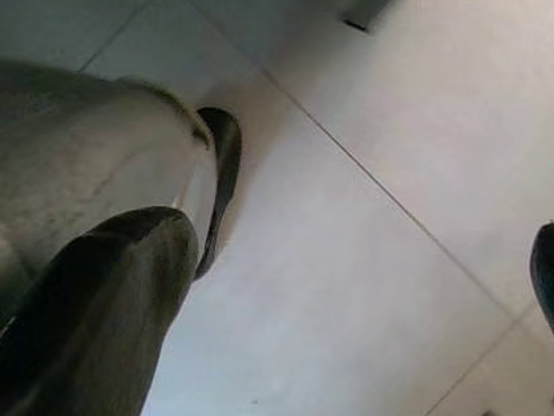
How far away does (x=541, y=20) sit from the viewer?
1.904 feet

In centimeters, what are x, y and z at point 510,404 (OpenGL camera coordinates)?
(29.6, -24.9, -66.5)

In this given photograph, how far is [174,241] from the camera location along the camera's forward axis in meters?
0.095

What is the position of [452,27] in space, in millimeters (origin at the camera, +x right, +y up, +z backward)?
(196, 202, -582)

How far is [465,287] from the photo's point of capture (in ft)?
2.087

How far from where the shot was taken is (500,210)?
24.44 inches

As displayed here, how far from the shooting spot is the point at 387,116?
0.603 metres

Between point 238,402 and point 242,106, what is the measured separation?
35.2 centimetres

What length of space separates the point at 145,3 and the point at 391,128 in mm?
302

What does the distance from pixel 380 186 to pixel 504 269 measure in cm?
18.3

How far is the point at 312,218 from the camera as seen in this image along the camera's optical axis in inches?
24.62

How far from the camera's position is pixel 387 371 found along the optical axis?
2.156 ft

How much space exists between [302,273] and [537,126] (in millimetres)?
324

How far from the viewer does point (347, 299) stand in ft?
2.103

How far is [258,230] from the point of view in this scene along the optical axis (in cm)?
62.8

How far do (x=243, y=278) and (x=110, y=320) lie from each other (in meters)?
0.572

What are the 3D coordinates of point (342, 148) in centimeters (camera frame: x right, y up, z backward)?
(7.5, 6.9, -61.1)

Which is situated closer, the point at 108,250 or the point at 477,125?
the point at 108,250

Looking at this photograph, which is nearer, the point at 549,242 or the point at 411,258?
the point at 549,242

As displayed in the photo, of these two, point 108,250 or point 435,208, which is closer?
point 108,250

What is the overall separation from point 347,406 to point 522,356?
227mm
